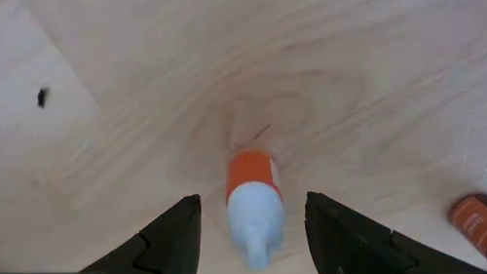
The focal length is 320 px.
[request] How wide should I open the fingers to get around the orange food coloring bottle near (x=253, y=202)?
[reply] Around 0.7 inches
[request] Let me know the depth of the orange food coloring bottle near (x=253, y=202).
[reply] Around 3.8 inches
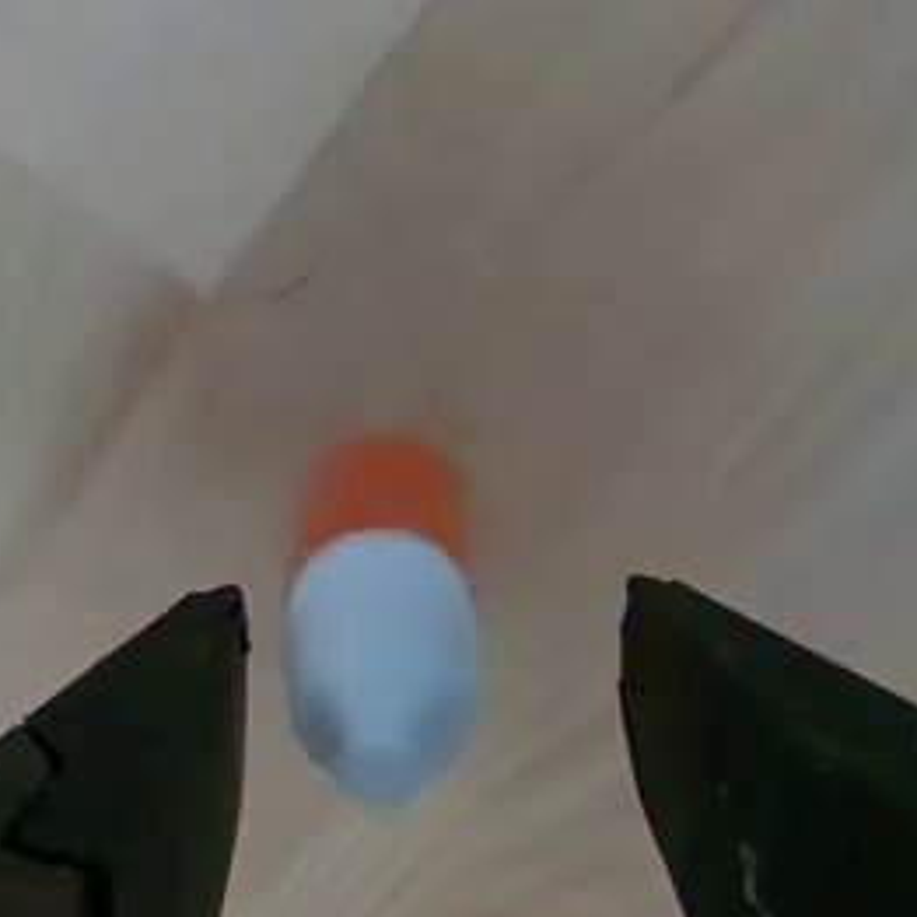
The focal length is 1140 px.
[request] How wide should I open the fingers to get around the white cap near (x=379, y=614)?
[reply] Around 0.7 inches
[request] Let me know the depth of the white cap near (x=379, y=614).
[reply] Around 4.1 inches
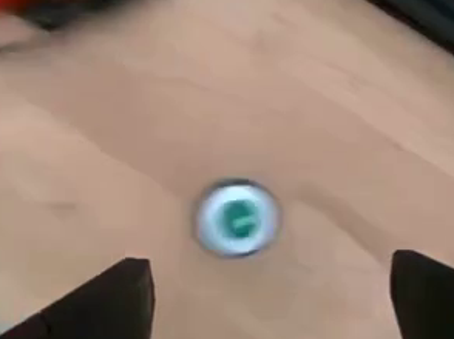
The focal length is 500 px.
[request] How wide should I open the fingers to get around the green-capped bottle near (x=235, y=218)?
[reply] Around 1.8 inches
[request] Let me know the depth of the green-capped bottle near (x=235, y=218).
[reply] Around 11.0 inches
